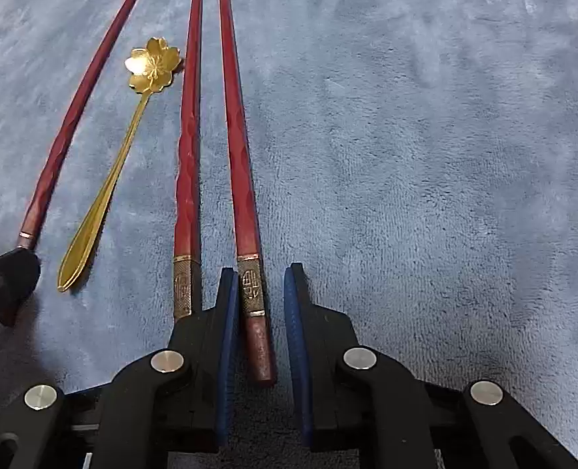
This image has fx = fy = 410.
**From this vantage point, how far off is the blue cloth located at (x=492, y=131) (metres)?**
0.131 metres

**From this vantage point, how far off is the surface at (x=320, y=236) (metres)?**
0.130 metres

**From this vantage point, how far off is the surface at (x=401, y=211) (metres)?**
0.128 metres

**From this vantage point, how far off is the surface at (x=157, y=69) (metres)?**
0.163 metres

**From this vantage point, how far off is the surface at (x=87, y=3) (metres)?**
0.219 metres

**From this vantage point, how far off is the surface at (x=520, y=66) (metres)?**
0.138 metres

